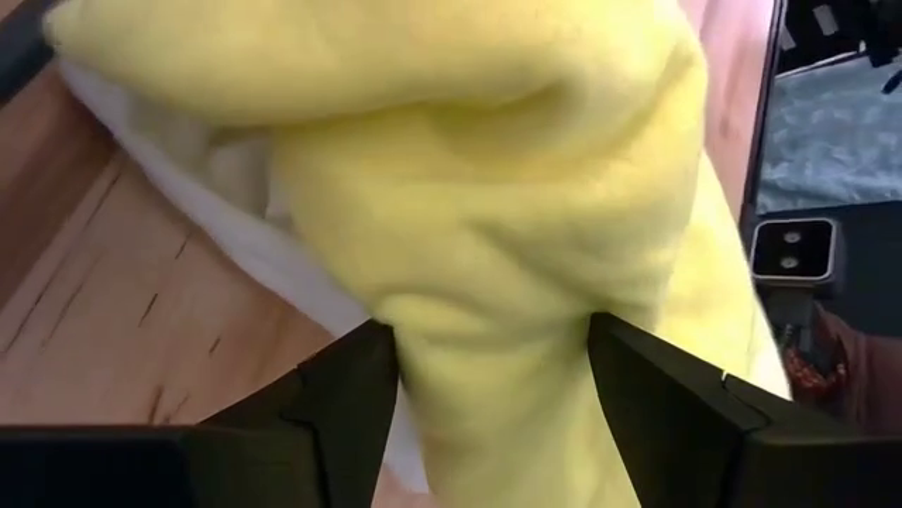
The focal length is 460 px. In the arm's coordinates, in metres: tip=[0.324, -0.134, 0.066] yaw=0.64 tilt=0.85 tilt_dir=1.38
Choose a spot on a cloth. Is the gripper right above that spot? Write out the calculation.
Cloth: pixel (492, 352)
Where the gripper would land: (496, 337)
Gap right in the picture: about -0.006 m
Gap up in the picture: about -0.003 m
Picture right, in the arm's axes = (cos(yaw), sin(yaw)) = (cos(0.64), sin(0.64)) = (0.802, 0.597)
Picture up, in the arm's axes = (-sin(yaw), cos(yaw)) = (-0.597, 0.802)
Move = gap right * picture right + gap up * picture up = -0.006 * (0.802, 0.597) + (-0.003) * (-0.597, 0.802) = (-0.003, -0.006) m
New position = tip + move = (0.324, -0.134) + (-0.003, -0.006) = (0.321, -0.140) m
Distance to move = sqrt((-0.003)^2 + (-0.006)^2) = 0.007 m
Lined up (within 0.02 m)? 0.007 < 0.02, so yes
